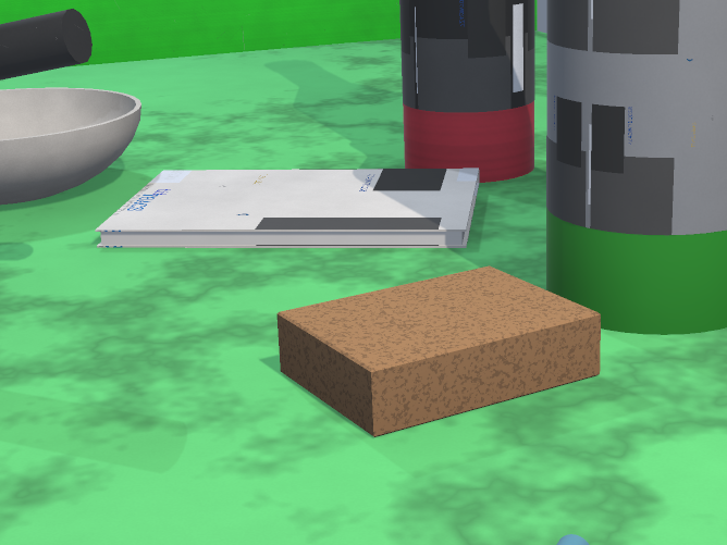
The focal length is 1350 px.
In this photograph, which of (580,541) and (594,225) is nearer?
(580,541)

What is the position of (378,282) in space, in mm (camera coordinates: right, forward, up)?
(6, 593, -4)

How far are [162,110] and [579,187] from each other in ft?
1.78

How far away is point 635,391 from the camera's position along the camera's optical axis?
0.47 metres

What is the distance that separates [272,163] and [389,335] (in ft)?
1.23

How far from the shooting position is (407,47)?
0.75m

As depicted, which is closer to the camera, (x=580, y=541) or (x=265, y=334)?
(x=580, y=541)

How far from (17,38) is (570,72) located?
216mm

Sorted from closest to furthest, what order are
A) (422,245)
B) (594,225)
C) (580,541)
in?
(580,541), (594,225), (422,245)

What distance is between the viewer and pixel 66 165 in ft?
2.37

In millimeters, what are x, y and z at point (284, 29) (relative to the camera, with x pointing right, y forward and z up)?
(-74, 1271, 228)

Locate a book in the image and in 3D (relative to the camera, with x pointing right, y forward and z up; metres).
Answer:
(297, 209), at (-0.033, 0.681, 0.032)

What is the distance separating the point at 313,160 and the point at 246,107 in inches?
7.53

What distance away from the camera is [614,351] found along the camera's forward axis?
1.648 feet

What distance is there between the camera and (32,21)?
534 mm

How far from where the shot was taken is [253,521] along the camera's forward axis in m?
0.39

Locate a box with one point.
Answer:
(436, 347)

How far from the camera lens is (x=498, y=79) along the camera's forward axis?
0.74 meters

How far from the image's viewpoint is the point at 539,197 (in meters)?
0.72
